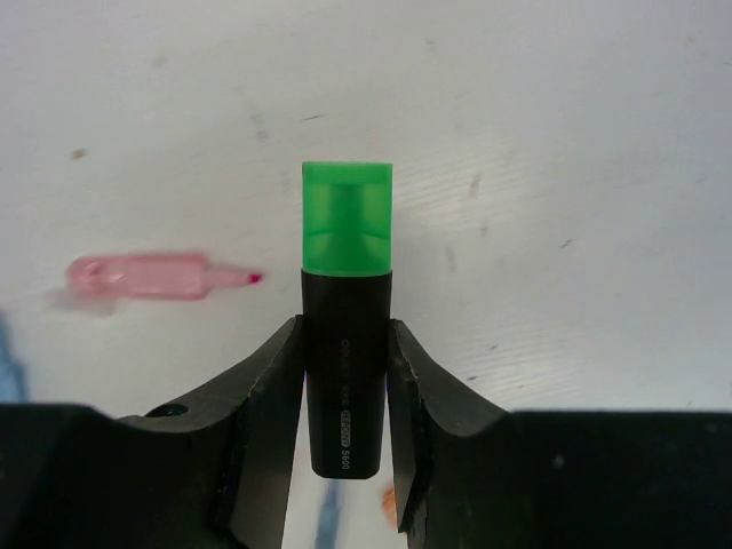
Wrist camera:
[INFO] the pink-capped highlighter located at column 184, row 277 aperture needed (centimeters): 3
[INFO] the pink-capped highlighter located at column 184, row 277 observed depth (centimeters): 26
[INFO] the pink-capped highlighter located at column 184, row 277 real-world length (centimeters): 12
